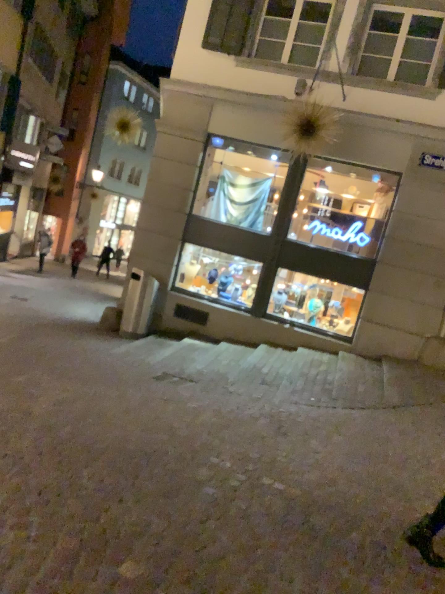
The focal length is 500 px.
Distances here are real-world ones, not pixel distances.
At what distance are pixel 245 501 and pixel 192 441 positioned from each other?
96cm

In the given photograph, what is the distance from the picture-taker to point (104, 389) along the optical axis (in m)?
4.77

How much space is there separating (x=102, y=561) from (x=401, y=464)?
269cm

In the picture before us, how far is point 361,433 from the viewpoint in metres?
4.62

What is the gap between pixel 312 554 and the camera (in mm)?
2473

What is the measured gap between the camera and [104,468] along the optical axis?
306 cm

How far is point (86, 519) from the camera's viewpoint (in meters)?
2.43

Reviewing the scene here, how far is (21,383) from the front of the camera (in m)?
4.45

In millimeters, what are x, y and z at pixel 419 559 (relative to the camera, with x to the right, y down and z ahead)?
(1014, 1377, 2553)

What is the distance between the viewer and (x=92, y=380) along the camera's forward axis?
5.00m

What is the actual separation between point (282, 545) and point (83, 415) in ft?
6.71

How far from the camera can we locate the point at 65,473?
2.91 metres

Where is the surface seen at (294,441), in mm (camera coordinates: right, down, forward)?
(610, 1261, 4180)

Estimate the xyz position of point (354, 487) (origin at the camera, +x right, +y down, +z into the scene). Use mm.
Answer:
(905, 1339, 3391)

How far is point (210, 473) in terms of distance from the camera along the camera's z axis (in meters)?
3.25
